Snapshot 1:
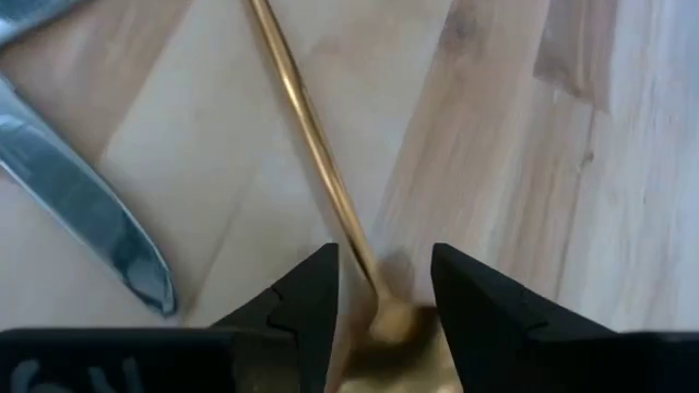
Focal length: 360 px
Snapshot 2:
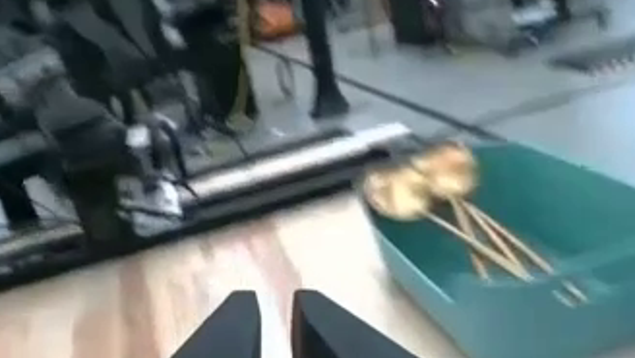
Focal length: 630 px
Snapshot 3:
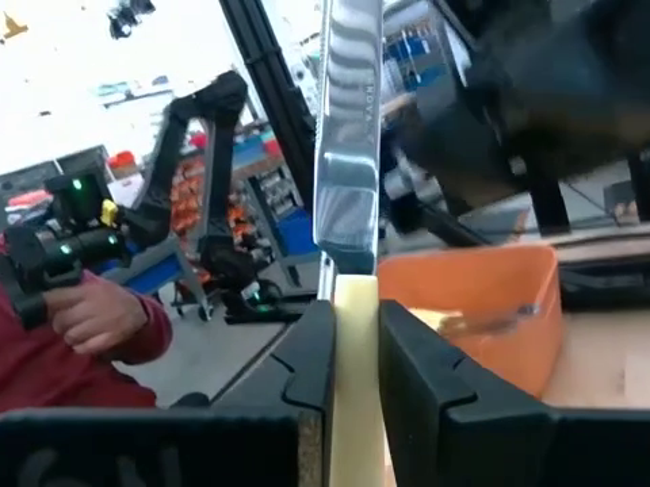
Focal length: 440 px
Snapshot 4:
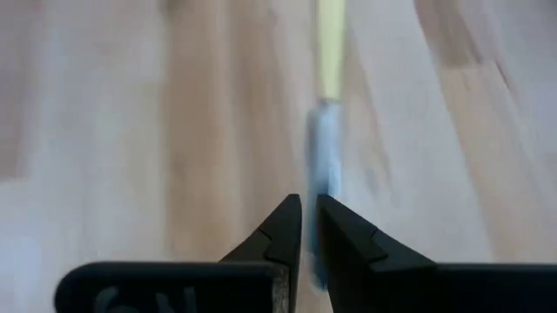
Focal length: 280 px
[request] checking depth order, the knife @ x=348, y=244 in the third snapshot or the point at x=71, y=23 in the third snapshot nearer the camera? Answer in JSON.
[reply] {"value": "knife @ x=348, y=244 in the third snapshot"}
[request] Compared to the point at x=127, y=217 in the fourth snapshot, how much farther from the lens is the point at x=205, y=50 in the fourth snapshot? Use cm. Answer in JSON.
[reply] {"value_cm": 2.5}
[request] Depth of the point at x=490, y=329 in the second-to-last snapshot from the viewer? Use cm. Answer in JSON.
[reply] {"value_cm": 31.8}
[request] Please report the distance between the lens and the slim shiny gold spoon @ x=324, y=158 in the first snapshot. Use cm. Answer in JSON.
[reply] {"value_cm": 12.0}
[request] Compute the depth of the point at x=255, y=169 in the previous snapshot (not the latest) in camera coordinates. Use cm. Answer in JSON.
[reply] {"value_cm": 206.2}
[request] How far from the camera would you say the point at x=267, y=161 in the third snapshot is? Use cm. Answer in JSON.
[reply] {"value_cm": 214.1}
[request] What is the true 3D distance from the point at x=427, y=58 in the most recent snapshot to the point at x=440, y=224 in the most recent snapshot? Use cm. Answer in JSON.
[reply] {"value_cm": 10.0}
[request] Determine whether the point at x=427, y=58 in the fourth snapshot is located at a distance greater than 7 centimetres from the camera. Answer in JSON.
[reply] {"value": true}
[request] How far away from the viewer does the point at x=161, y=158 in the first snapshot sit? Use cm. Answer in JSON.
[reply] {"value_cm": 11.0}
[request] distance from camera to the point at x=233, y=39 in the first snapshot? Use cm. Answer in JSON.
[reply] {"value_cm": 12.3}
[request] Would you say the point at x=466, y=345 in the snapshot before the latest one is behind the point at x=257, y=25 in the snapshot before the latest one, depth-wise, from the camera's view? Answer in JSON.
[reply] {"value": false}
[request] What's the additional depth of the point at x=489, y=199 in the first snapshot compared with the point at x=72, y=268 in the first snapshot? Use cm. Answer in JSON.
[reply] {"value_cm": 3.4}
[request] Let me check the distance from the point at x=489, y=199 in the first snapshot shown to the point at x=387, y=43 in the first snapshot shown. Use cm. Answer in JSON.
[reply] {"value_cm": 7.1}
